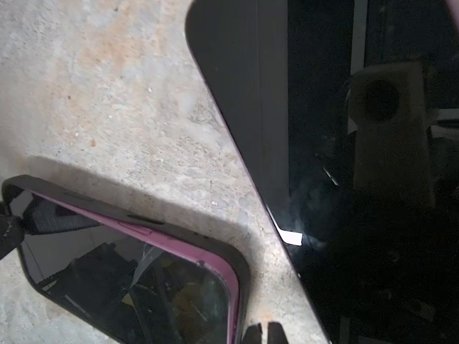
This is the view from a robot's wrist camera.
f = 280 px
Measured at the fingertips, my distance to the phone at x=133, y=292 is 7.5 centimeters.
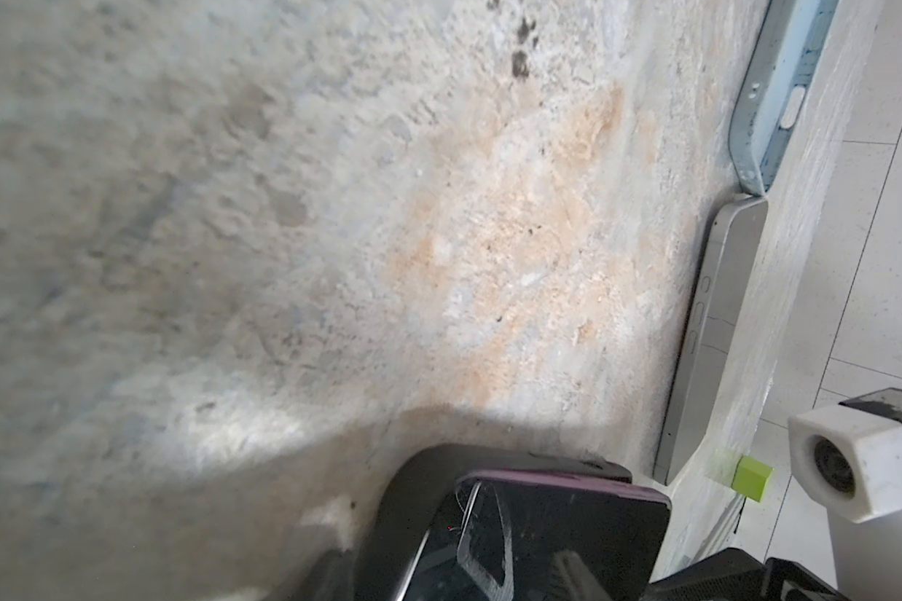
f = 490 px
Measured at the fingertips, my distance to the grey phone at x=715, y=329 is 21.6 centimeters.
